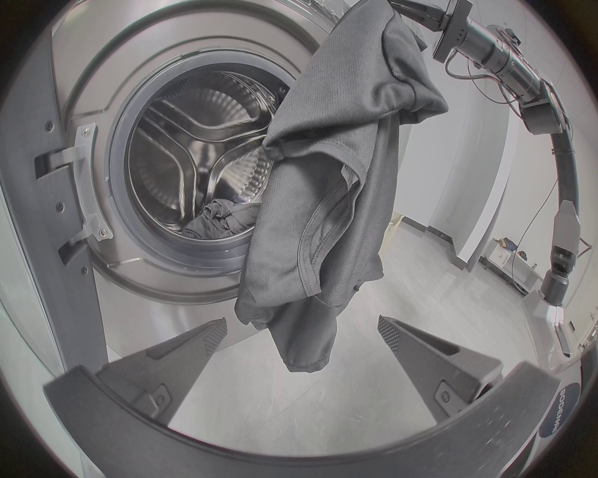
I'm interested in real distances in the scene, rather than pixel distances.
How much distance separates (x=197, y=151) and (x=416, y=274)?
4.413ft

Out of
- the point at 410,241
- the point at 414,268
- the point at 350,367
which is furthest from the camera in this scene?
the point at 410,241

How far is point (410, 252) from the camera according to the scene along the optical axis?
1271 mm

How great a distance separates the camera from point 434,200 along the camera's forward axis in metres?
1.797

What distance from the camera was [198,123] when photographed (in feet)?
1.052

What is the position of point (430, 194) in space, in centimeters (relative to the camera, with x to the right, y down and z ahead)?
(182.7, -60.8, 180.4)

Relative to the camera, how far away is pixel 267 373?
0.361 m

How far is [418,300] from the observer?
2.412 feet

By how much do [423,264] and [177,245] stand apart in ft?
5.002

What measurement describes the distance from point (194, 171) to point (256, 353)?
550 mm

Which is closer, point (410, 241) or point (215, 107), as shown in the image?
point (215, 107)

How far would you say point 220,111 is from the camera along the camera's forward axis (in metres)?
0.348

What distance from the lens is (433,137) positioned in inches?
59.58

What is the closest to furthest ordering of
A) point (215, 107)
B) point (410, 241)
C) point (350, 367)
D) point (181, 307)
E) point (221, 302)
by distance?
point (181, 307) < point (221, 302) < point (215, 107) < point (350, 367) < point (410, 241)

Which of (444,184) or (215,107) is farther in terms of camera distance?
(444,184)

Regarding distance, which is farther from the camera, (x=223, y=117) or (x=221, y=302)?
(x=223, y=117)

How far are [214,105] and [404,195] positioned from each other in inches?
98.14

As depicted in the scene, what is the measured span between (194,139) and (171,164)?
9.0 centimetres

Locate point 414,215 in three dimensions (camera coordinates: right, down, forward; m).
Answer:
(1.700, -0.329, 2.047)

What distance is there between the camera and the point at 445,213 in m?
1.830

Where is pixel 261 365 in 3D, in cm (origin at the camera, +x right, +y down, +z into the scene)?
(-10.5, 36.3, 37.9)

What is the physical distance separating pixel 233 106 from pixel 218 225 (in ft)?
1.149

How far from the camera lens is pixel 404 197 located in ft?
6.783
